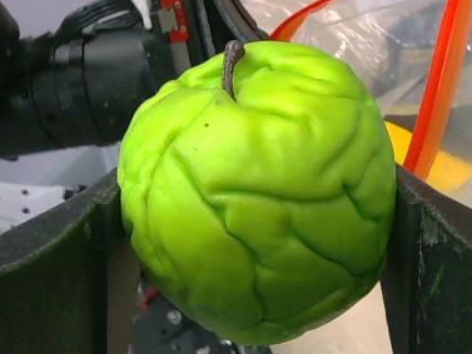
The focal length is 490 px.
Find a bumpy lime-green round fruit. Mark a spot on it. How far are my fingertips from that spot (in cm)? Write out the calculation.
Where the fingertips would meet: at (259, 162), depth ≈ 15.0 cm
Bumpy lime-green round fruit: at (259, 190), depth ≈ 9.2 cm
Ahead = object depth - fingertip depth = 9.2 - 15.0 = -5.8 cm
Right of the fingertips ≈ 0.0 cm
Down from the fingertips ≈ -0.1 cm
Total distance = √(ahead² + right² + down²) = √((-5.8)² + 0.0² + (-0.1)²) = 5.8 cm
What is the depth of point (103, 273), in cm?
9.8
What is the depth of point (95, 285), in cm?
9.5
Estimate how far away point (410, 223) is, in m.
0.102
